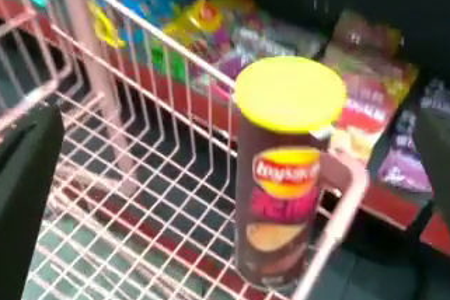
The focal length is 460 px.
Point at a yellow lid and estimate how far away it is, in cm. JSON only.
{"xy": [289, 89], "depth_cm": 29.5}
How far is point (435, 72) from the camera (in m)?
0.792
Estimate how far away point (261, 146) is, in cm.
29.6
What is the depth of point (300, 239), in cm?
36.8
